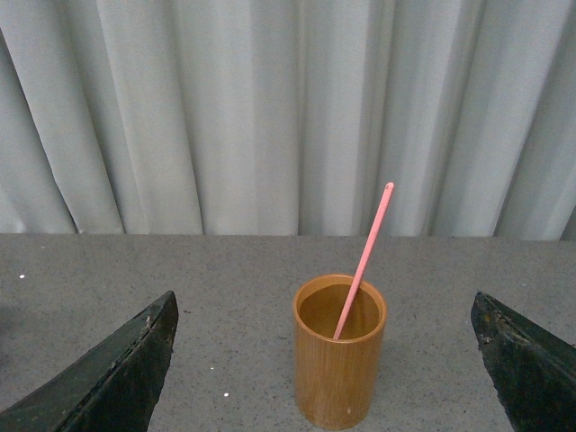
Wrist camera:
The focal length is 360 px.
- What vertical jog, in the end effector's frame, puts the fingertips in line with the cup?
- down by 18.5 centimetres
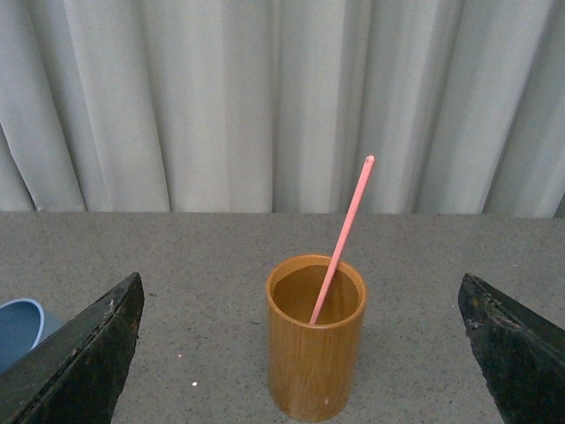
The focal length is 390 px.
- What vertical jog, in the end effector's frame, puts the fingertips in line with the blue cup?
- down by 21.0 centimetres
